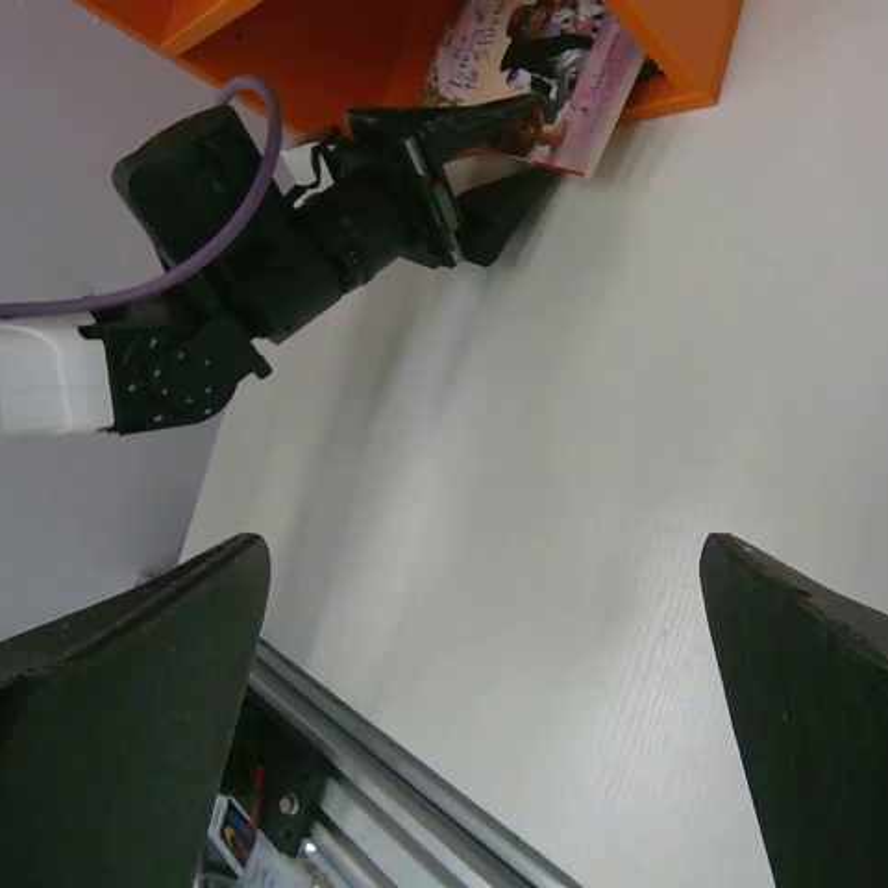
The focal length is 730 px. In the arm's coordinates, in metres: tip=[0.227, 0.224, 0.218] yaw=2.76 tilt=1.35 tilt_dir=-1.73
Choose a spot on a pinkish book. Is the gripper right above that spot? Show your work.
Pinkish book: pixel (565, 50)
Spot straight below the gripper: (837, 644)
Gap right in the picture ≈ -0.079 m
Gap up in the picture ≈ 0.343 m
Picture right, in the arm's axes = (cos(yaw), sin(yaw)) = (cos(2.76), sin(2.76)) = (-0.928, 0.372)
Picture up, in the arm's axes = (-sin(yaw), cos(yaw)) = (-0.372, -0.928)
Move = gap right × picture right + gap up × picture up = -0.079 × (-0.928, 0.372) + 0.343 × (-0.372, -0.928) = (-0.054, -0.348) m
New position = tip + move = (0.227, 0.224) + (-0.054, -0.348) = (0.173, -0.124) m
Length of the move = √((-0.054)² + (-0.348)²) = 0.352 m
Lined up (within 0.02 m)? 0.352 ≥ 0.02, so no
